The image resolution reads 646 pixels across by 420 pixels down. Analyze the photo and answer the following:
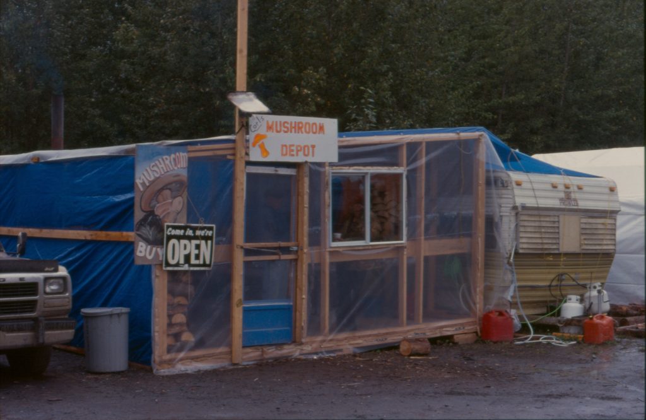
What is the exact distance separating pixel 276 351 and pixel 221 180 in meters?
2.31

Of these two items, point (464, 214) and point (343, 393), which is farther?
point (464, 214)

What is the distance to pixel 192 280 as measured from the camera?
1050 cm

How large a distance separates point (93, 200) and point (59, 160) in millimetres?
1064

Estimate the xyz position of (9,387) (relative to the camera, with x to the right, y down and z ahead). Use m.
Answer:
(-3.47, 1.97, 9.62)

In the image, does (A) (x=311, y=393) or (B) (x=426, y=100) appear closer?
(A) (x=311, y=393)

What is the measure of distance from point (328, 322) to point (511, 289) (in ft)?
10.4

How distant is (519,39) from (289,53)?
984cm

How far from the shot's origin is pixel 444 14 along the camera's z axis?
24.5m

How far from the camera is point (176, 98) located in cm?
2252

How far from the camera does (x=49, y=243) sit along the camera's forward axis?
1227cm

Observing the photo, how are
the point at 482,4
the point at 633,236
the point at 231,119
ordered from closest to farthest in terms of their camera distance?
the point at 633,236, the point at 231,119, the point at 482,4

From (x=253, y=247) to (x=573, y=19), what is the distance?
20.7 metres

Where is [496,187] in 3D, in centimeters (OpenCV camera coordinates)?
(264, -34, 1320)

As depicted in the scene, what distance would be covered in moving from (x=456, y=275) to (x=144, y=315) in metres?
4.81

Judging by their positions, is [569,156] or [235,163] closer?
[235,163]

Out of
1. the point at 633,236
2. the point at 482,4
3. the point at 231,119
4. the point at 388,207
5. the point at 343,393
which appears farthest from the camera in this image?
the point at 482,4

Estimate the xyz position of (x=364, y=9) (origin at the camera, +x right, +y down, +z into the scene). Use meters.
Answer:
(1.03, -4.97, 21.55)

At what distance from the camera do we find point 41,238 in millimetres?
12438

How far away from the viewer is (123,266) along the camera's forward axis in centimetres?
1087

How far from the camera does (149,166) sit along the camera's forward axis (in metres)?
10.2

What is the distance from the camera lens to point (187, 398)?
355 inches

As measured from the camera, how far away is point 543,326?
14117mm
